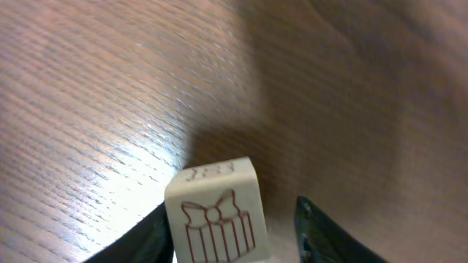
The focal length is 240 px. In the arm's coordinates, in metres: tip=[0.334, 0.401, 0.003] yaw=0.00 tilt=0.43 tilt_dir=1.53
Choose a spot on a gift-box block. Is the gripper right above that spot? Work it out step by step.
Gift-box block: pixel (213, 201)
Where the gripper would land: (231, 217)
Gap right in the picture ≈ -0.006 m
Gap up in the picture ≈ 0.012 m
Picture right, in the arm's axes = (cos(yaw), sin(yaw)) = (cos(0.00), sin(0.00)) = (1.000, 0.000)
Picture up, in the arm's axes = (-sin(yaw), cos(yaw)) = (0.000, 1.000)
Move = gap right × picture right + gap up × picture up = -0.006 × (1.000, 0.000) + 0.012 × (0.000, 1.000) = (-0.006, 0.012) m
Goal = tip + move = (0.334, 0.401) + (-0.006, 0.012) = (0.328, 0.413) m
Length of the move = √((-0.006)² + 0.012²) = 0.013 m
Lined up (within 0.02 m)? 0.013 < 0.02, so yes
